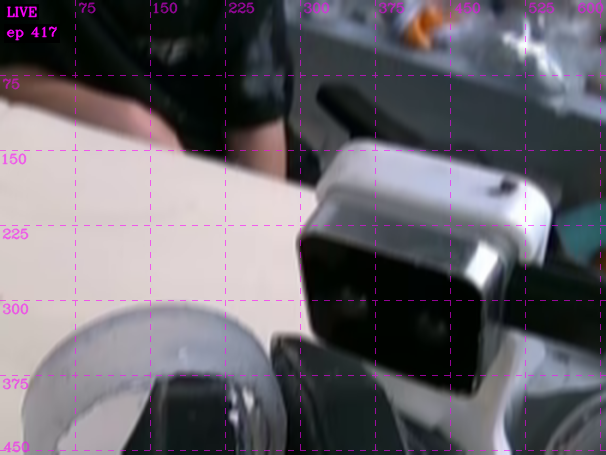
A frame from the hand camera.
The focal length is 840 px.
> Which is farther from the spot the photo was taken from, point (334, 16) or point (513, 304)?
point (334, 16)
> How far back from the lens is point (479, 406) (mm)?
238 millimetres
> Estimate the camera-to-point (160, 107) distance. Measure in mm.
960 millimetres
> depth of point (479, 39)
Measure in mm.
1469 millimetres
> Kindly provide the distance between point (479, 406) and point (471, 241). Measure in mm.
72 millimetres
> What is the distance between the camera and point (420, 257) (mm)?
178 millimetres
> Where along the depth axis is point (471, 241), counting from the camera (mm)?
184 millimetres
